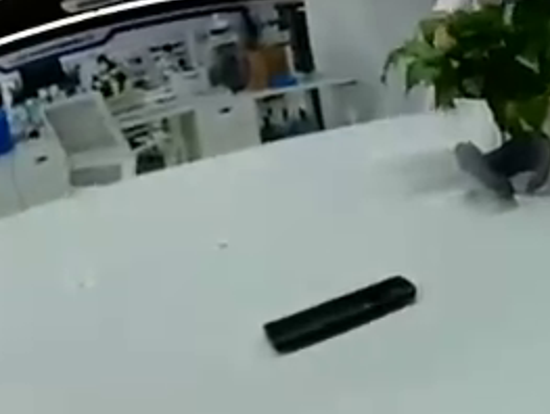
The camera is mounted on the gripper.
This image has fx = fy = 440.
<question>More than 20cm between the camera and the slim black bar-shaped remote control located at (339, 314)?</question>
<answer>Yes.</answer>
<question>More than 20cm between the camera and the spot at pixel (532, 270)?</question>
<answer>Yes.</answer>
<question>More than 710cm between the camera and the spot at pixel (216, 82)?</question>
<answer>No.</answer>
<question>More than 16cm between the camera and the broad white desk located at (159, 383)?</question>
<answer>Yes.</answer>
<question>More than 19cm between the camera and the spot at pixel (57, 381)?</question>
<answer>Yes.</answer>
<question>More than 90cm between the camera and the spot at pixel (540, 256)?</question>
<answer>No.</answer>
